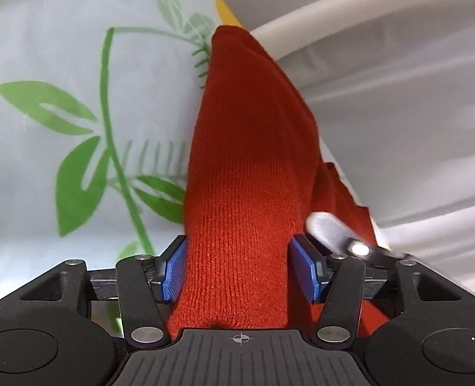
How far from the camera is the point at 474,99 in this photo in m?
0.344

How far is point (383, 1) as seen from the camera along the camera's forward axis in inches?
10.21

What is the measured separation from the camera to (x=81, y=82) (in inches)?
5.70

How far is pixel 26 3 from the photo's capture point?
0.120m

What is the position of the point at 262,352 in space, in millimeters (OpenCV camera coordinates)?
(5, 33, 58)

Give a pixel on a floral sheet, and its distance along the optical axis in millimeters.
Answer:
(27, 27), 120 millimeters

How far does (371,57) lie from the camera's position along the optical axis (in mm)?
355

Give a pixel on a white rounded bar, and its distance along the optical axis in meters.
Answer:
(386, 1), 0.259 meters

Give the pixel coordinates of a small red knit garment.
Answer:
(247, 158)

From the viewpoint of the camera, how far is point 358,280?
0.277 feet

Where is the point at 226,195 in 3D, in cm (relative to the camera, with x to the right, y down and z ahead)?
(-0.5, 0.1, 14.5)

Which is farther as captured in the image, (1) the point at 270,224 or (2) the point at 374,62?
(2) the point at 374,62

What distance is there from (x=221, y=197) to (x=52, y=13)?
0.467 ft

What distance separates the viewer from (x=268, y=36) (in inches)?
13.03

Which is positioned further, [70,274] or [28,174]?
[28,174]

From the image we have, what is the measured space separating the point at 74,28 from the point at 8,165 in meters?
0.094

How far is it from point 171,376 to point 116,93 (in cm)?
15.6

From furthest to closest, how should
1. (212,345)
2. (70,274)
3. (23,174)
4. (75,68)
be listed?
(75,68) > (23,174) > (70,274) > (212,345)

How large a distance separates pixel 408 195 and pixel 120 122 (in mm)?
525

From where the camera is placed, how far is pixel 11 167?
0.346 feet
